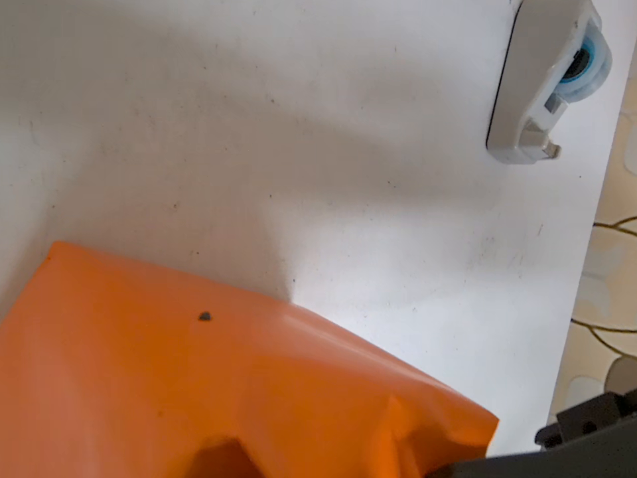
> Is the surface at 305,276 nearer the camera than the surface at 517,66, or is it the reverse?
The surface at 305,276.
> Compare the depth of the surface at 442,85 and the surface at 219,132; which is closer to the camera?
The surface at 219,132.
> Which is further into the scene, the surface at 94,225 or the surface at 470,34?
The surface at 470,34.
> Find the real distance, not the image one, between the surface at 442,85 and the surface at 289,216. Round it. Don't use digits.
Fifteen centimetres.
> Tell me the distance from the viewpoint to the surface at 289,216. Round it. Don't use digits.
Twenty-five centimetres.
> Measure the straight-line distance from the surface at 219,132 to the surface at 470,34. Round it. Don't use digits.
Twenty-one centimetres.
